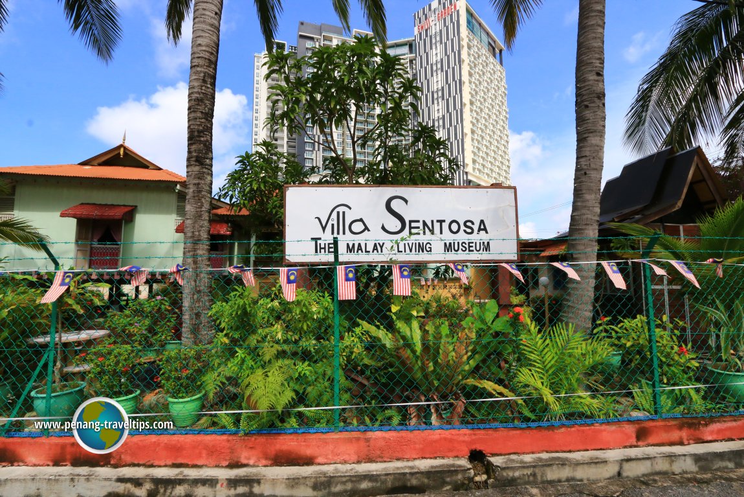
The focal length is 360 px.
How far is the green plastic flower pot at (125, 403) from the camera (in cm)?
338.8
